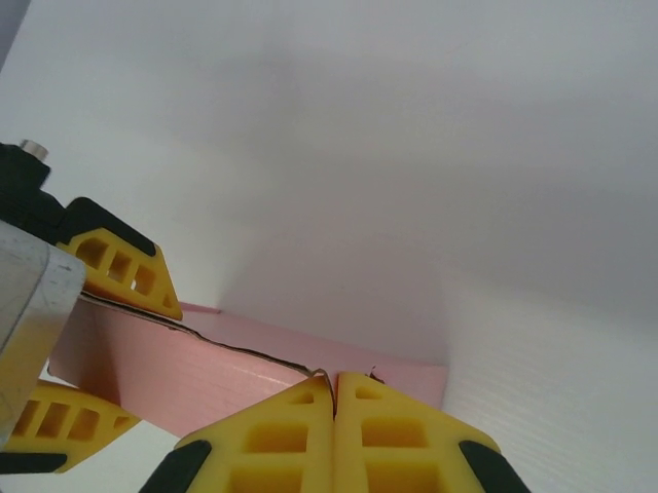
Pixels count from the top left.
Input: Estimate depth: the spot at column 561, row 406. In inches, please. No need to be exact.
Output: 7 in
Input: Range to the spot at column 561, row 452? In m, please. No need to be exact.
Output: 0.17 m
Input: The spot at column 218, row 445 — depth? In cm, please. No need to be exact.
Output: 6 cm
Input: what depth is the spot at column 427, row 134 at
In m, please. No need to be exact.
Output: 0.23 m
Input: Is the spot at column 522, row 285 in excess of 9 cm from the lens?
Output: Yes
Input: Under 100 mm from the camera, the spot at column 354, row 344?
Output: No
